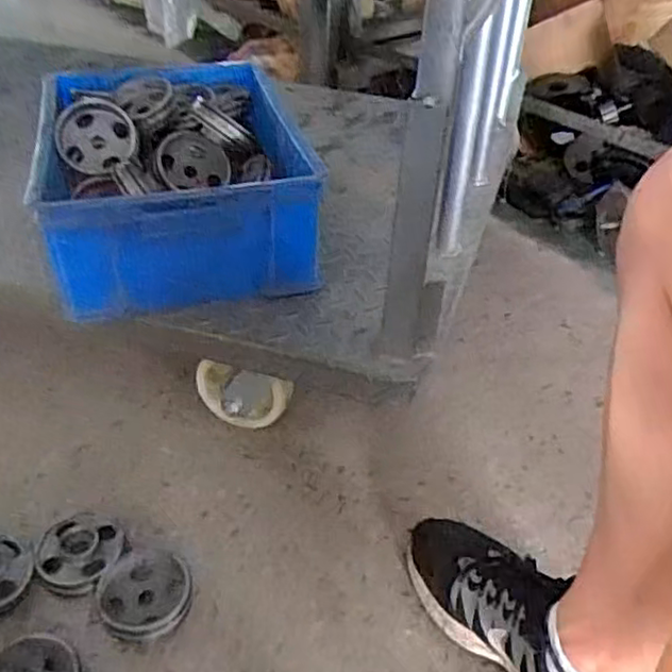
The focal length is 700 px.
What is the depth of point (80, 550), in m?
0.703
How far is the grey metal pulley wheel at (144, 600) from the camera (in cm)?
68.3
